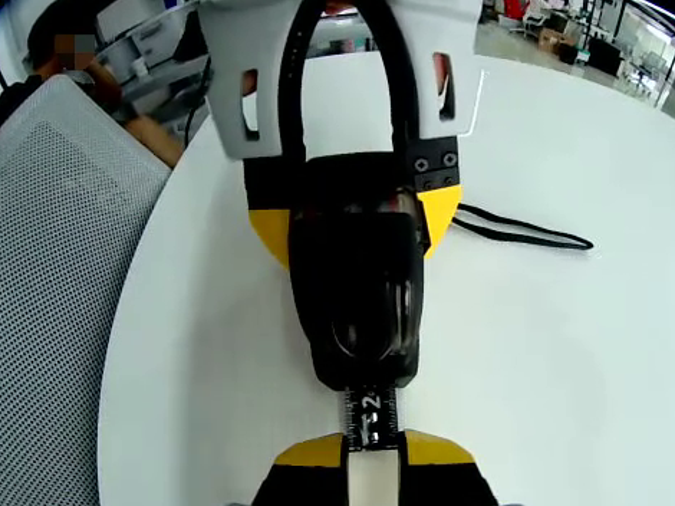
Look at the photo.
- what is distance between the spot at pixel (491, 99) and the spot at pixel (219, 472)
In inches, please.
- ~16.3 inches
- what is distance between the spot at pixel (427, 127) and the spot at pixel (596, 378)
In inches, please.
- ~6.2 inches
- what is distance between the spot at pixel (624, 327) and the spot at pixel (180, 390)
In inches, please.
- ~10.8 inches
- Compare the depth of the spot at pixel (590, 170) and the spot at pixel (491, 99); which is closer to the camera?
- The spot at pixel (590, 170)
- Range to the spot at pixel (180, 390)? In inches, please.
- ~5.7 inches
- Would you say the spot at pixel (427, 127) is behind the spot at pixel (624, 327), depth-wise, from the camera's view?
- No
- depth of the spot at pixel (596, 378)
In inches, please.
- ~4.4 inches
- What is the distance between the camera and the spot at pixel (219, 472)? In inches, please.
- ~4.5 inches
